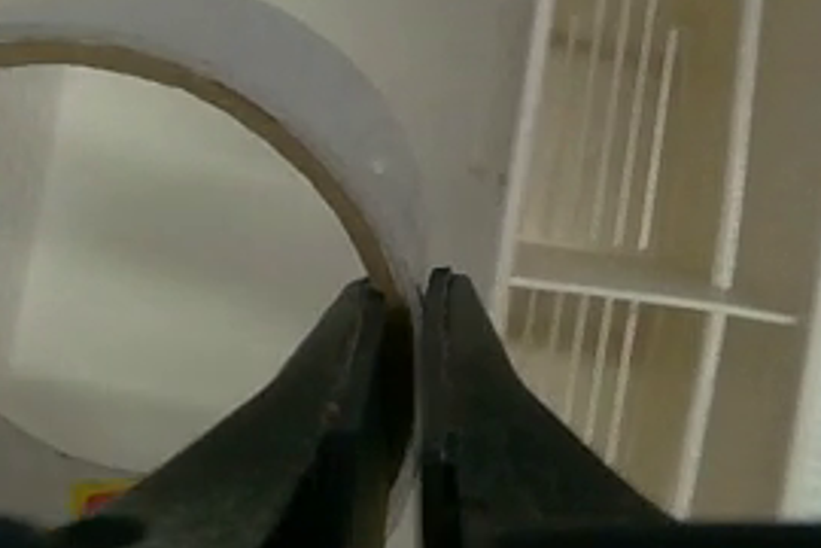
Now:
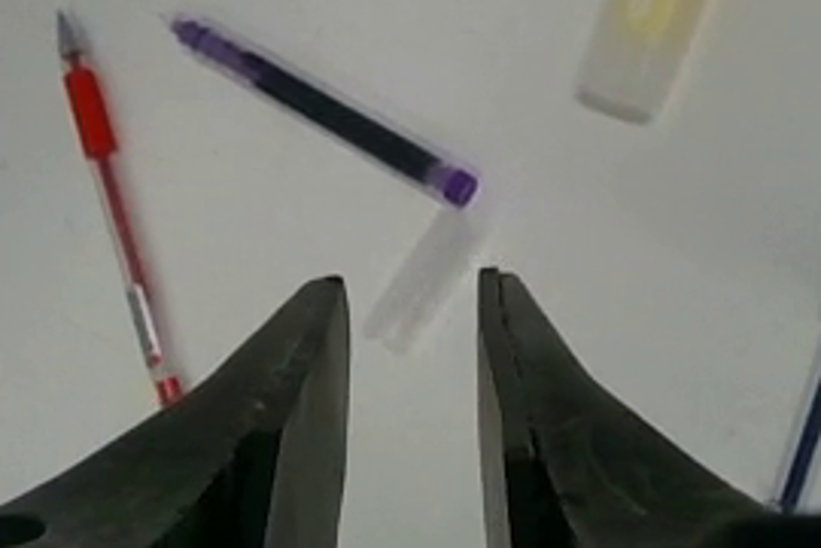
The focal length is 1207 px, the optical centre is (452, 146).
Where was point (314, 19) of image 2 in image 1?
out of view
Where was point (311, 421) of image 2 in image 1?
on the gripper
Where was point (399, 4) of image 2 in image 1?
out of view
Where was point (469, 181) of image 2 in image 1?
out of view
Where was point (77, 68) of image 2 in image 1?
out of view
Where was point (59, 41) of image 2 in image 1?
out of view
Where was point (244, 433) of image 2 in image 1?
on the gripper
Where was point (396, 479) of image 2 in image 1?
out of view
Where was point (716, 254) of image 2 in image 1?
out of view
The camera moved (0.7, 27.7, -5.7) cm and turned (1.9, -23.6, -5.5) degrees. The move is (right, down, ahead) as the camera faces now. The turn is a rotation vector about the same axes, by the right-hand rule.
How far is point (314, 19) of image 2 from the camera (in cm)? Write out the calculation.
Same point in image 1: out of view, so can't triangulate
Depth by eye ≈ 36.1 cm
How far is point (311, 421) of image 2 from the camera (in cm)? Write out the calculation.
Same point in image 1: it moves with the camera, so can't triangulate
Depth by eye ≈ 12.8 cm
